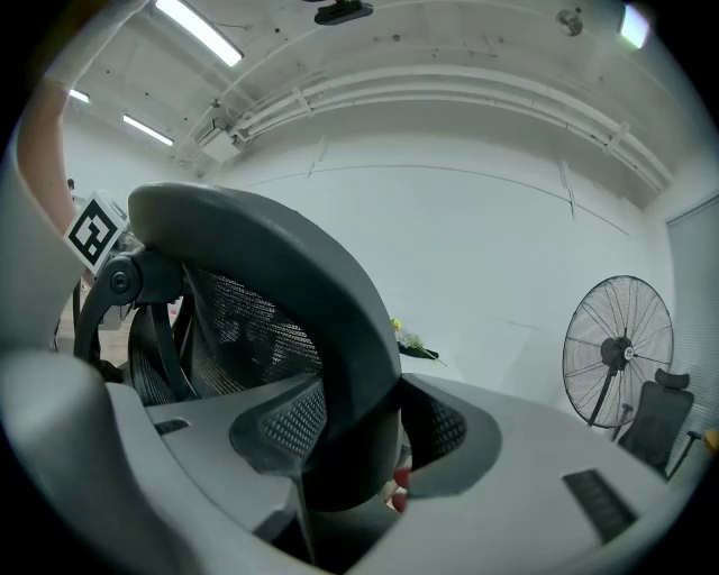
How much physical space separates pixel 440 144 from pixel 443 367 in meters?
1.882

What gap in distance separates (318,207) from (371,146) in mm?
879

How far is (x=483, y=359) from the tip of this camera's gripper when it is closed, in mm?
1247

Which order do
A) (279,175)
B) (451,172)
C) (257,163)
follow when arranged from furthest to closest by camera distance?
(257,163) → (279,175) → (451,172)

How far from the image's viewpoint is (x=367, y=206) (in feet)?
4.521

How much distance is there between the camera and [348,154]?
5.133 ft

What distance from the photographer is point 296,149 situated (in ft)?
6.247

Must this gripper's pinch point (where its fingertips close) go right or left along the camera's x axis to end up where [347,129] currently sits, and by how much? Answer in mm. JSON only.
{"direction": "left", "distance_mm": 160}

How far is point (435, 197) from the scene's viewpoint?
119.8cm

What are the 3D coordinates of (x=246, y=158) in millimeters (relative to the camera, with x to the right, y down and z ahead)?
(-2196, -2495, 2432)

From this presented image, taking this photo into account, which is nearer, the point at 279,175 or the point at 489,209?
the point at 489,209

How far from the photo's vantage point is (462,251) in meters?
1.083

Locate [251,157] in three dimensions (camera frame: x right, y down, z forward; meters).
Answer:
(-2.036, -2.428, 2.368)

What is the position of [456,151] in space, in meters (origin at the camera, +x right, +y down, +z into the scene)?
(0.878, -1.268, 1.192)

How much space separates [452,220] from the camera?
1133mm

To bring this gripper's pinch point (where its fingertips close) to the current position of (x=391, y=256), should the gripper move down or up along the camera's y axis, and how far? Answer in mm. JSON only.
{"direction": "up", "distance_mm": 292}

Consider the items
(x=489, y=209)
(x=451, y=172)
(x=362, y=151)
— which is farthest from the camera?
(x=362, y=151)

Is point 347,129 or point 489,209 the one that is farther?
point 347,129

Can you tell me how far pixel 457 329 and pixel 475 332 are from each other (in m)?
0.126

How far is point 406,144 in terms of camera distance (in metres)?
1.367

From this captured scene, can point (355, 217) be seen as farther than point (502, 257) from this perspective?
Yes

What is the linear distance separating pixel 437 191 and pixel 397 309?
999mm

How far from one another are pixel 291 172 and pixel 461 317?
239.8cm

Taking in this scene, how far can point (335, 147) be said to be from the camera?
65.19 inches

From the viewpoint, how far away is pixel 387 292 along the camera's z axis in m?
1.217

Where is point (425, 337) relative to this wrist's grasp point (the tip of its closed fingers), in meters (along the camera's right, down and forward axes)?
(0.439, 0.277, 0.981)

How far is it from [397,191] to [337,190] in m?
0.586
